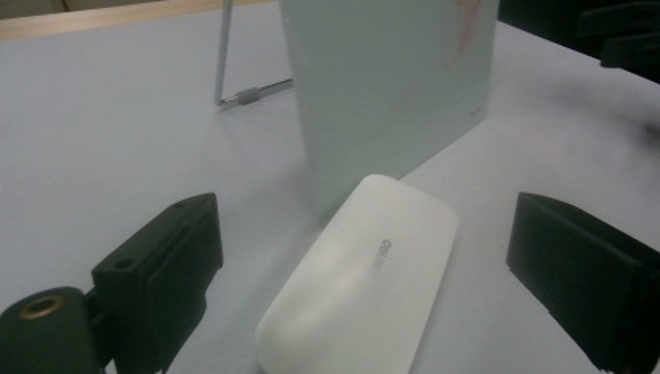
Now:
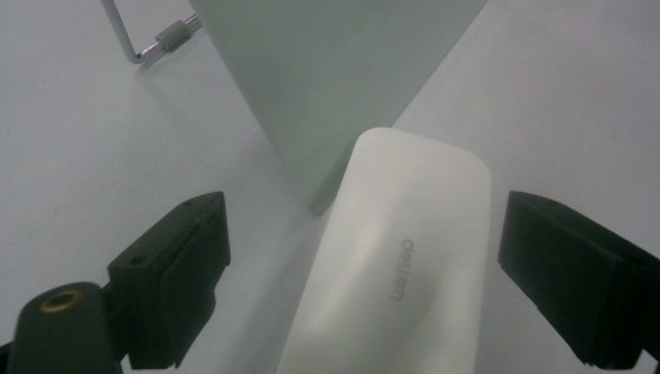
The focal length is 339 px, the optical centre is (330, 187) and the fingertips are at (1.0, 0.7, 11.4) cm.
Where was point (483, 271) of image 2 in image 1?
[442, 273]
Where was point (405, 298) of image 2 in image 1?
[378, 275]
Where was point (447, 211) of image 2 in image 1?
[421, 231]
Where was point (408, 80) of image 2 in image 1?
[411, 154]
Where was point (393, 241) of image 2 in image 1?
[376, 239]
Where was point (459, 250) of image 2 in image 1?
[426, 256]
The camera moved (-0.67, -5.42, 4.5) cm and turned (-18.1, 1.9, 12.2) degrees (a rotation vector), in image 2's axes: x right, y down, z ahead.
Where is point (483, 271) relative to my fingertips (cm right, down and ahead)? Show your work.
Same point in image 1: (442, 273)
Lens distortion: small
Without the rotation = (442, 273) rotated by (18.1, -1.9, -12.2) degrees = (432, 141)
Shift in y = 141 − 271 = -130 px
Pixels from centre = 141 − 187 = -46 px
Depth = (focal length × move down − pixels from centre × move ahead) / shift = (339 × (-5.42) − (-46) × 4.5) / (-130) = (-1837.38 − (-207)) / (-130) = -1630.38 / (-130) = 12.5 cm
Right of the camera = (x − centre x) × depth / focal length = (483 − 330) × 12.5 / 339 = 5.6 cm
Down from the camera = (y − centre y) × depth / focal length = (271 − 187) × 12.5 / 339 = 3.1 cm
From the fingertips = (right, down, depth) − fingertips = (5.6, 3.1, 12.5) − (1.0, 0.7, 11.4) = (4.6, 2.4, 1.1) cm
Would the fingertips close on that exact spot? no
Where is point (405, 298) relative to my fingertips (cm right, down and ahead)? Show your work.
Same point in image 1: (378, 275)
Lens distortion: small
Without the rotation = (378, 275) rotated by (18.1, -1.9, -12.2) degrees = (371, 156)
Shift in y = 156 − 298 = -142 px
Pixels from centre = 156 − 187 = -31 px
Depth = (focal length × move down − pixels from centre × move ahead) / shift = (339 × (-5.42) − (-31) × 4.5) / (-142) = (-1837.38 − (-139.5)) / (-142) = -1697.88 / (-142) = 12.0 cm
Right of the camera = (x − centre x) × depth / focal length = (405 − 330) × 12.0 / 339 = 2.7 cm
Down from the camera = (y − centre y) × depth / focal length = (298 − 187) × 12.0 / 339 = 3.9 cm
From the fingertips = (right, down, depth) − fingertips = (2.7, 3.9, 12.0) − (1.0, 0.7, 11.4) = (1.7, 3.2, 0.6) cm
Would the fingertips close on that exact spot? no
